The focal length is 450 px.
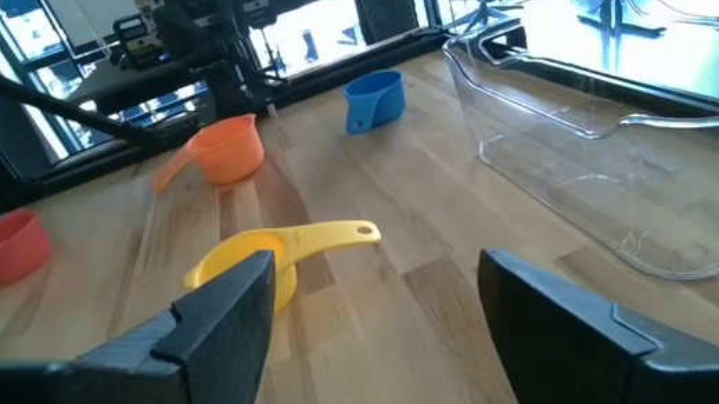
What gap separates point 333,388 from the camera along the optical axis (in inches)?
10.29

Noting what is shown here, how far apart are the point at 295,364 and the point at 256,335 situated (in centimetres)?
21.1

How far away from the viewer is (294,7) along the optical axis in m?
1.062

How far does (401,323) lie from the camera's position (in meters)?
0.288

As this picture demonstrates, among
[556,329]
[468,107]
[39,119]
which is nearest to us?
[556,329]

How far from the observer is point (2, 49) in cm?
266.9

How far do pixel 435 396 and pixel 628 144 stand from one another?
0.279 m

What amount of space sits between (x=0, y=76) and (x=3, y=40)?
111.47 inches

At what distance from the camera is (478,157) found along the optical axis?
1.421ft

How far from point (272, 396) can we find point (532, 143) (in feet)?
1.037

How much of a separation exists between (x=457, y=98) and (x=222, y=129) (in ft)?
0.979

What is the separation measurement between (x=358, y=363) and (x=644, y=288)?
6.75 inches

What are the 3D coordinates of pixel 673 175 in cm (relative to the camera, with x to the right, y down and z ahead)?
(23.0, -2.0, 33.6)

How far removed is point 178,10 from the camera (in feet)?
1.564

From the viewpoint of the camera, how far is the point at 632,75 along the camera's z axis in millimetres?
499

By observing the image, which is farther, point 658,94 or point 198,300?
point 658,94

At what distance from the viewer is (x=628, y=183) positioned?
1.123 ft

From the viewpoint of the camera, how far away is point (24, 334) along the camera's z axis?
38.5cm

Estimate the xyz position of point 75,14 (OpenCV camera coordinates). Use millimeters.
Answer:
(-1718, -1135, 2583)

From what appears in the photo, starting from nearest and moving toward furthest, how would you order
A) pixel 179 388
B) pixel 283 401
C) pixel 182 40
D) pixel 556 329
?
pixel 179 388, pixel 556 329, pixel 283 401, pixel 182 40

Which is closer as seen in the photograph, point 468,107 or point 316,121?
point 468,107

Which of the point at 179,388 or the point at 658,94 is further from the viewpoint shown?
the point at 658,94

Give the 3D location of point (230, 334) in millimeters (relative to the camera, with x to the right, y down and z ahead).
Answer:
(-21, 21, 72)
